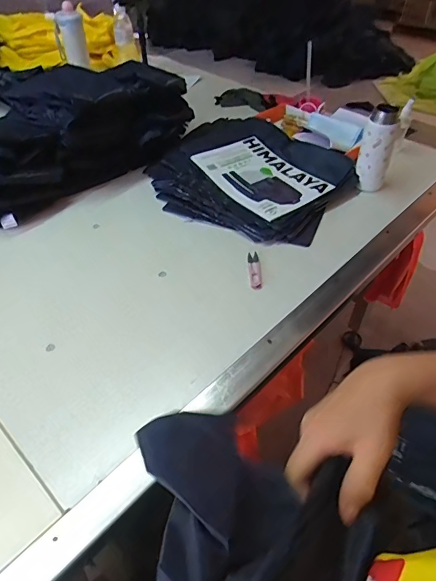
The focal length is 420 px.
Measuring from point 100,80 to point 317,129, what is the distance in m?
0.573

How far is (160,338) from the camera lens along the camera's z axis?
72.4 cm

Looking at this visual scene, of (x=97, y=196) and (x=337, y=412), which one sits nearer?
(x=337, y=412)

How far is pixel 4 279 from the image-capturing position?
0.797m

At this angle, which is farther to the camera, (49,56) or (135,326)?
(49,56)

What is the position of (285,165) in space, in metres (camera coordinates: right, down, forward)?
(0.169, -0.312, 1.054)

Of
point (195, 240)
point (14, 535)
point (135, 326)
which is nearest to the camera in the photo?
point (14, 535)

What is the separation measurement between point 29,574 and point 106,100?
0.844m

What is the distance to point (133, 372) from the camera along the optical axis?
2.186 feet

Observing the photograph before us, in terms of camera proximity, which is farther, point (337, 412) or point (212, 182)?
point (212, 182)

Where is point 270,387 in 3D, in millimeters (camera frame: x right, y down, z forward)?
(189, 345, 1502)

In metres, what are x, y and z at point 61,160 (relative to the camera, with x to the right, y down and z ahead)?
(-0.348, -0.289, 0.936)

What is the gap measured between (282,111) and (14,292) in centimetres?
91.6

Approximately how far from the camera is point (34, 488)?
538 mm

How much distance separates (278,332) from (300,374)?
895 millimetres

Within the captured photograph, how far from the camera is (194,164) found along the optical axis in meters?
0.997

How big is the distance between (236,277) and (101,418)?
1.175 feet

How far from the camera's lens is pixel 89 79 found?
0.982 m

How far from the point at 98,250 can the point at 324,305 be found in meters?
0.468

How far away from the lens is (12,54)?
1595 mm

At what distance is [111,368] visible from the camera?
26.36 inches

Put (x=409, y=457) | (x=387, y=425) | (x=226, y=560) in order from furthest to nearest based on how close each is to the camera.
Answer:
(x=409, y=457) > (x=387, y=425) > (x=226, y=560)

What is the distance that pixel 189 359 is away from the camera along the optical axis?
688 mm
